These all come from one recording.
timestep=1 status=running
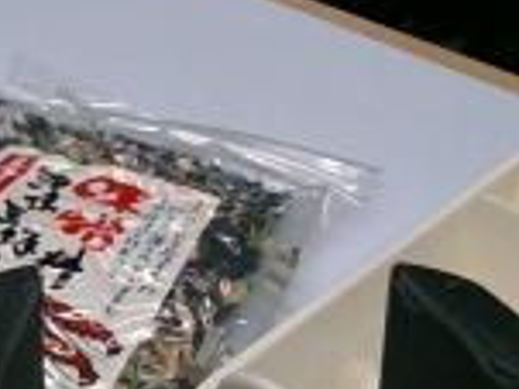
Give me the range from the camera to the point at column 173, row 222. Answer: 293 millimeters
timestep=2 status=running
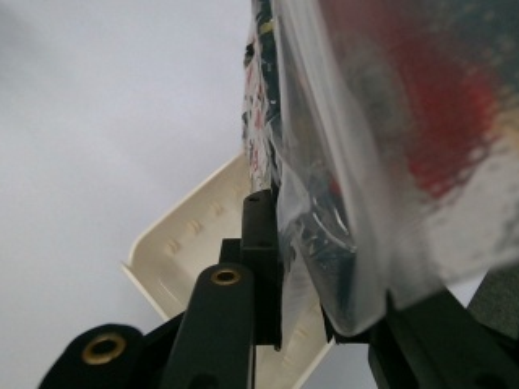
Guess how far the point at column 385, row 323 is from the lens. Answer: 70 millimeters
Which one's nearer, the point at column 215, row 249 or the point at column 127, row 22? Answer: The point at column 215, row 249
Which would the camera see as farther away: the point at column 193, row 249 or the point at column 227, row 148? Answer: The point at column 227, row 148
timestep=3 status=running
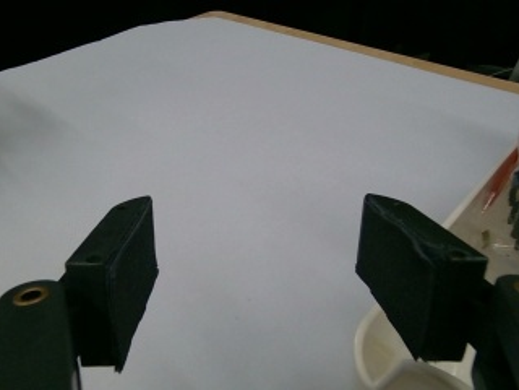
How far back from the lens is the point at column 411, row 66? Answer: 459 millimeters
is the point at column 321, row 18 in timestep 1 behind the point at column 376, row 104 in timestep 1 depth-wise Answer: Yes
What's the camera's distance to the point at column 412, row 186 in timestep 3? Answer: 275 millimeters
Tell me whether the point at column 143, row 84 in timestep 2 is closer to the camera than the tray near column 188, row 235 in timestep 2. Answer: No
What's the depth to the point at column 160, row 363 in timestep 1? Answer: 234 millimeters
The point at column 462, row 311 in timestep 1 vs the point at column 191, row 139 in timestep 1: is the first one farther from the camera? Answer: No
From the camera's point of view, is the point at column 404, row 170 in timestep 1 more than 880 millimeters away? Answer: No
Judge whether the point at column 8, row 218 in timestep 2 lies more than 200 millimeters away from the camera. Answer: Yes
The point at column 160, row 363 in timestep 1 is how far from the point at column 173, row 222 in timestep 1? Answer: 73 millimeters
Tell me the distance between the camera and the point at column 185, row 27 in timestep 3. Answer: 558 millimeters
